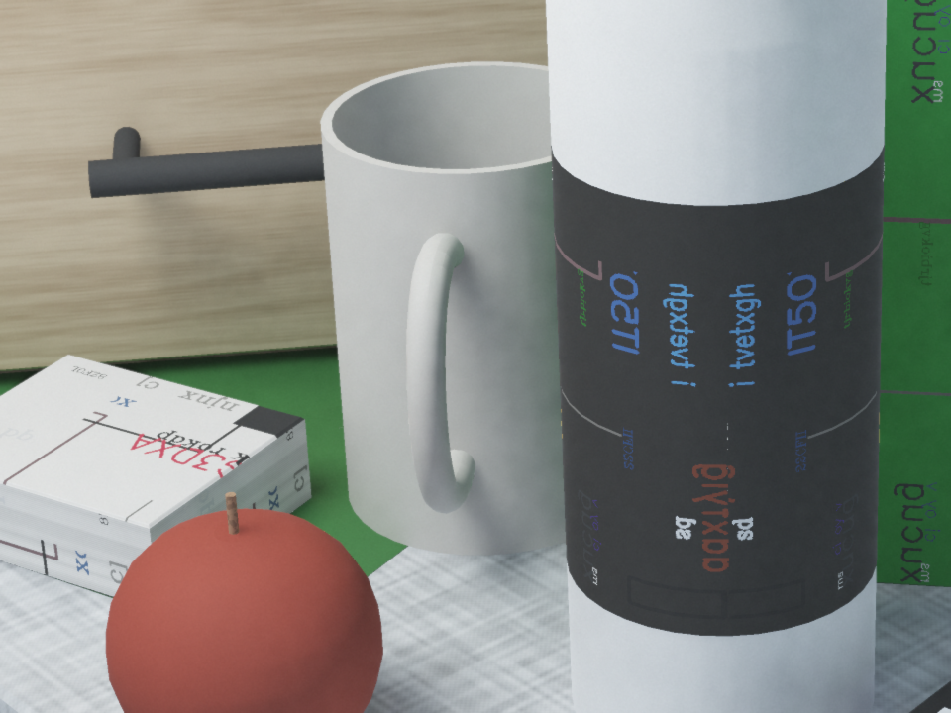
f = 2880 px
<question>Looking at this photo, what's the depth of the box seen at (130, 466)? Reply in plain English.</question>
<answer>The image puts the box seen at (130, 466) at a depth of 79.0 centimeters.</answer>
<question>how far away is the mug seen at (452, 305) from pixel (69, 308)
Reply in plain English.</question>
<answer>A string stretched from pixel (69, 308) to the mug seen at (452, 305) would measure 17.4 centimeters.</answer>
<question>What's the camera depth reading for pixel (908, 65)? Reply in plain English.</question>
<answer>In this image, the depth of pixel (908, 65) is roughly 70.2 centimeters.</answer>
<question>I'd like the distance from the camera to the mug seen at (452, 305). Reply in plain English.</question>
<answer>Looking through the camera, the mug seen at (452, 305) is about 75.8 centimeters away.</answer>
<question>What distance separates pixel (179, 580) from the camera? Reply in plain English.</question>
<answer>The image puts pixel (179, 580) at a depth of 67.4 centimeters.</answer>
<question>Which lies at a shorter distance from the camera: pixel (259, 57) or pixel (556, 208)? Reply in plain English.</question>
<answer>Comparing pixel (259, 57) with pixel (556, 208), the nearer to the camera is pixel (556, 208).</answer>
